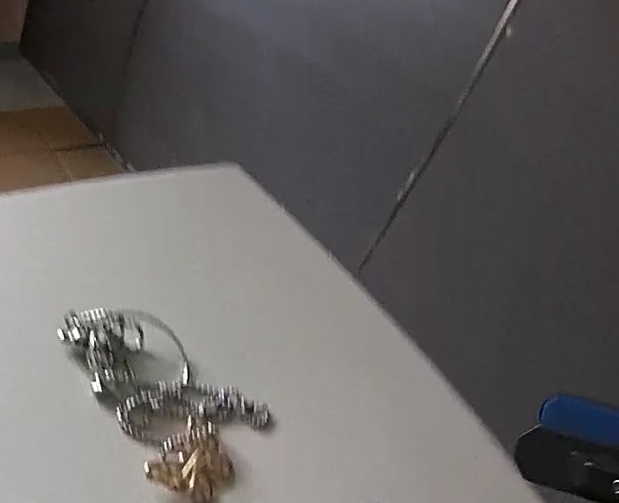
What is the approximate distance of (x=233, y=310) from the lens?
0.981 feet

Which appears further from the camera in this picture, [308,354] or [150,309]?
[308,354]

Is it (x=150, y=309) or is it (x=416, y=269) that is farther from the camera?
(x=416, y=269)

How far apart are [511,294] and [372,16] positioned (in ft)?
1.351

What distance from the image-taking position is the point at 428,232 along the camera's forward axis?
712mm

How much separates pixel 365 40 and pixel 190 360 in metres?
0.611

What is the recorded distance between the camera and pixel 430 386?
31.9cm

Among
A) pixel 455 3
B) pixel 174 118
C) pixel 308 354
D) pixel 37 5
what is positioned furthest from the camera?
pixel 37 5

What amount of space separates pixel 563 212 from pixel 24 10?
1.552 meters

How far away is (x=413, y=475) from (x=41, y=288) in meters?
0.214

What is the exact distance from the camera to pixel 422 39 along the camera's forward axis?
675 millimetres

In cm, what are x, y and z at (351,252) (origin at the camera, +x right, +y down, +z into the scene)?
(6.2, 0.0, 80.1)

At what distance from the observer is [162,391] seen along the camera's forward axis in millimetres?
232

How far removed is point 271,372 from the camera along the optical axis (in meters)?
0.275

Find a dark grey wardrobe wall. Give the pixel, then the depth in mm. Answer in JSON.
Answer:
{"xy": [541, 25], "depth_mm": 565}

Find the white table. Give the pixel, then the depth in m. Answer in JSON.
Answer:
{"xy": [277, 290], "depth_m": 0.329}

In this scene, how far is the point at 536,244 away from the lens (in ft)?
2.006

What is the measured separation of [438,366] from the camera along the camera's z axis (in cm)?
71.6

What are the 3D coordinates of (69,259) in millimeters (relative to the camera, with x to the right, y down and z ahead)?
(-129, 1, 274)
